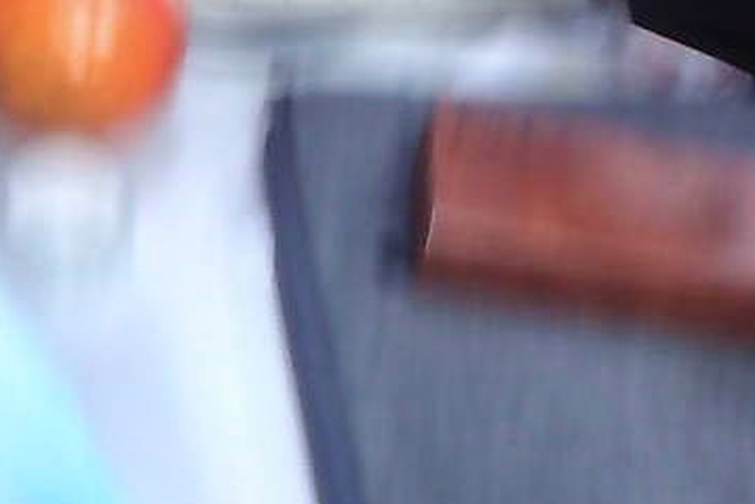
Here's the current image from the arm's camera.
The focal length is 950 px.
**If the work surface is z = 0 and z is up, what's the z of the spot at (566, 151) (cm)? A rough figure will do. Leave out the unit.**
6

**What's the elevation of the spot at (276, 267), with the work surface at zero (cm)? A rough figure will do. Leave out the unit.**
0

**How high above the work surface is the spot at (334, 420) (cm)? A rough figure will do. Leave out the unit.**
2

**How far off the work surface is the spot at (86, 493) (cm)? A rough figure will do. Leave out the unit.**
4

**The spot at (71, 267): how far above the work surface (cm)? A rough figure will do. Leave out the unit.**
0

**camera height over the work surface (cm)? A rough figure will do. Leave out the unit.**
28

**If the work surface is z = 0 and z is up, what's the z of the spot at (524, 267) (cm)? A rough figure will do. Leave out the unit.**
5

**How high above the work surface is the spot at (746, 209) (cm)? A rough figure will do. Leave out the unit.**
6

